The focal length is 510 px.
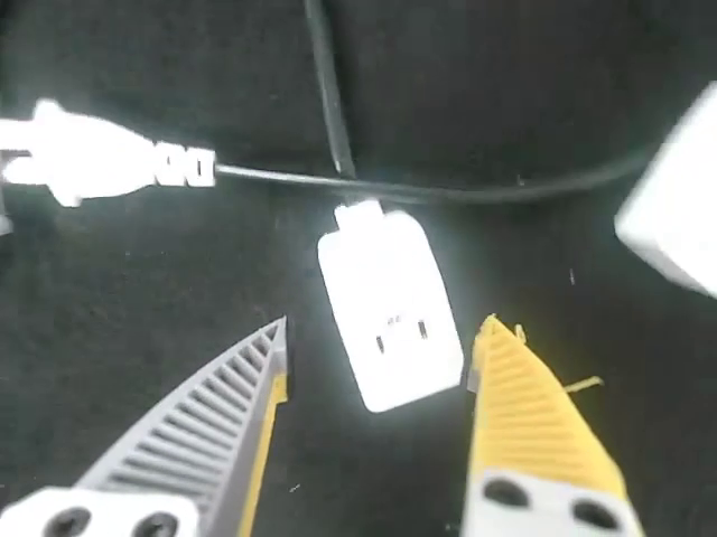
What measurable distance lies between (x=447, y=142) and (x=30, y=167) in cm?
10.8

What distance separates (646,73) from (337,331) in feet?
0.361

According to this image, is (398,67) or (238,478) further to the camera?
(398,67)

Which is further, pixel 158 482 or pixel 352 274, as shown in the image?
pixel 352 274

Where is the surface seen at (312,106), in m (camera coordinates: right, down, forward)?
(-0.009, -0.040, 0.132)

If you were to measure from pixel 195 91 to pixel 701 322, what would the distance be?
0.542ft

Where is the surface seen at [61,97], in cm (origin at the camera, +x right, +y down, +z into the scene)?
(-7.0, -4.0, 12.7)

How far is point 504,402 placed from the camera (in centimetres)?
9.6

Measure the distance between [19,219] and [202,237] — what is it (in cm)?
4.7

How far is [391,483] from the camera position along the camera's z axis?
0.546 ft

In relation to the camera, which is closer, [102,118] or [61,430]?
[102,118]

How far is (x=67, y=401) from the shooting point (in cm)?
14.9

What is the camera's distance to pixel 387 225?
142mm

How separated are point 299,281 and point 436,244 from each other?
1.58 inches

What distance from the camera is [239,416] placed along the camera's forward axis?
9.4cm

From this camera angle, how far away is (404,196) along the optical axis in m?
0.139

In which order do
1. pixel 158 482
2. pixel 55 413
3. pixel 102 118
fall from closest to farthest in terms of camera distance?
pixel 158 482, pixel 102 118, pixel 55 413

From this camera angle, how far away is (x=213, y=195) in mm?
136

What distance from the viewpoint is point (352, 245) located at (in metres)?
0.142

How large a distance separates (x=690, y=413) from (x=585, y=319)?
0.181 ft

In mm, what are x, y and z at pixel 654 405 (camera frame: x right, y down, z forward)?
(102, 47, 168)

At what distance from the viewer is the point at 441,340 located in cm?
15.2

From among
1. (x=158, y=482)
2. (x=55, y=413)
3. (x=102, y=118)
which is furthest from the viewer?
(x=55, y=413)
